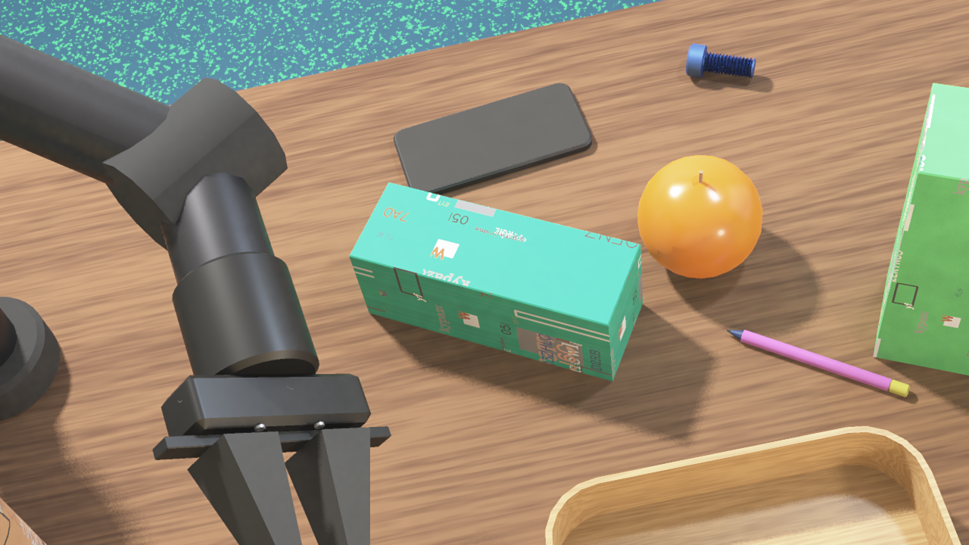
point [198, 113] / the box near [500, 279] distance	24.4 cm
camera proximity the phone near [493, 140] vs the box near [500, 279]	The box
camera-to-pen near [822, 362] distance	84.4 cm
farther item, the bolt near [717, 63] vs point [361, 253]	The bolt near [717, 63]
point [439, 144] distance from lens	98.7 cm
point [297, 506] z distance from camera	83.9 cm
distance from camera to point [198, 113]	66.8 cm
